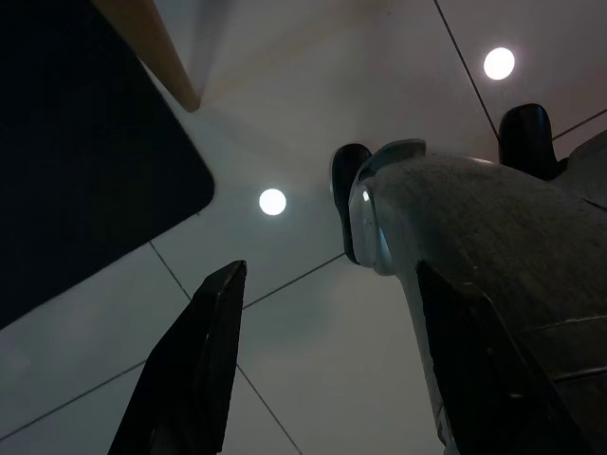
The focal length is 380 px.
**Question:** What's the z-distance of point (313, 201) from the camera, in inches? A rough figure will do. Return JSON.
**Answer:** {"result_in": 24}

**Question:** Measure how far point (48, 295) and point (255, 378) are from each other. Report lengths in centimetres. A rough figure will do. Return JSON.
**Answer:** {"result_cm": 39}

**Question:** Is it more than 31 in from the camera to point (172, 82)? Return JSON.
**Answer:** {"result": false}

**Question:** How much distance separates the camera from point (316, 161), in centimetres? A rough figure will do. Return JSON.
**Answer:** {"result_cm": 61}

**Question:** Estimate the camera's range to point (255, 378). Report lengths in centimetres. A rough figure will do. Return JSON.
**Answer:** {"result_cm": 70}

